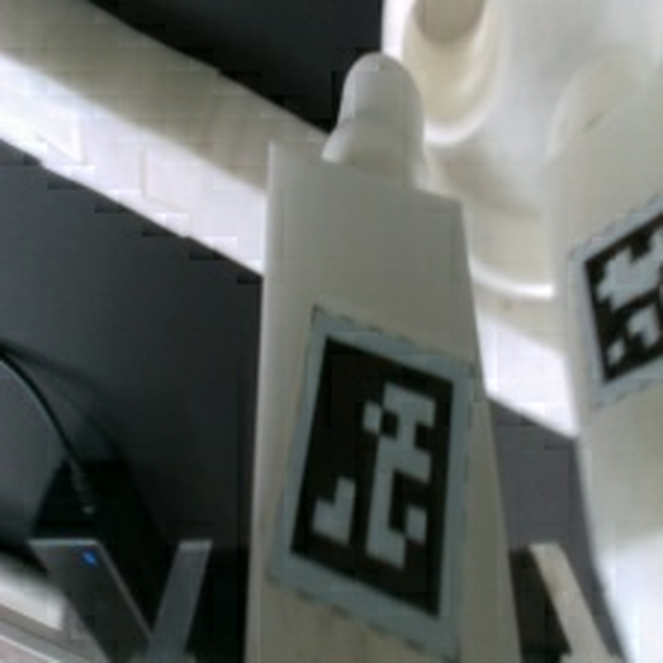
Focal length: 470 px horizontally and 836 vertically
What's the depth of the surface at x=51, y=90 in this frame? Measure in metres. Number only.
0.147
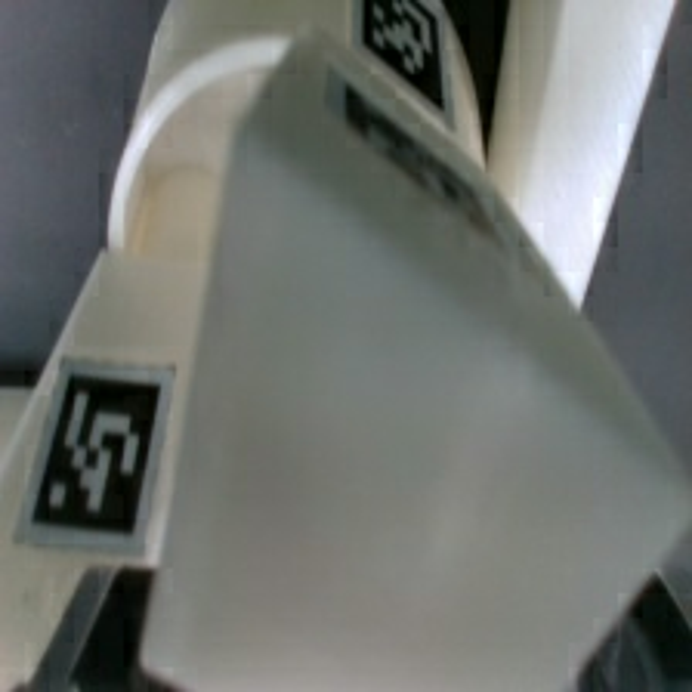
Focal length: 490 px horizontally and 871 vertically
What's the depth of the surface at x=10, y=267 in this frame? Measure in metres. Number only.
0.169
